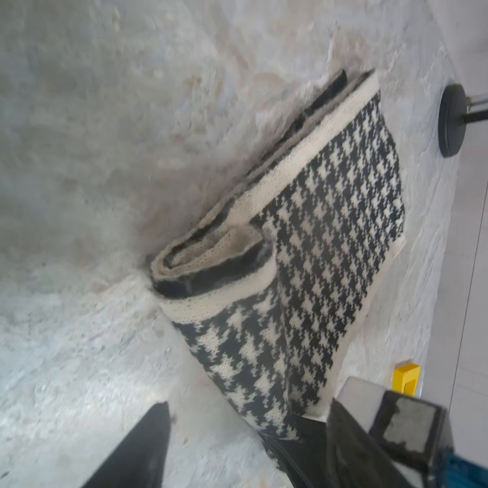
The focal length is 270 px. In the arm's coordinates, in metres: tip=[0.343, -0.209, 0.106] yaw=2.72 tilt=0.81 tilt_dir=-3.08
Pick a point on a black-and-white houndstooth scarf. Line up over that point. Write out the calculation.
Black-and-white houndstooth scarf: at (283, 217)
Where the gripper would land: (145, 329)
Gap right in the image ≈ 0.106 m
Gap up in the image ≈ 0.061 m
Image right, in the arm's axes = (cos(yaw), sin(yaw)) = (cos(2.72), sin(2.72)) = (-0.912, 0.409)
Image up, in the arm's axes = (-sin(yaw), cos(yaw)) = (-0.409, -0.912)
Move = gap right × image right + gap up × image up = 0.106 × (-0.912, 0.409) + 0.061 × (-0.409, -0.912) = (-0.122, -0.012) m
Goal = tip + move = (0.343, -0.209) + (-0.122, -0.012) = (0.221, -0.221) m
Length of the move = √((-0.122)² + (-0.012)²) = 0.123 m
Lined up to begin with (within 0.02 m)? 0.123 ≥ 0.02, so no
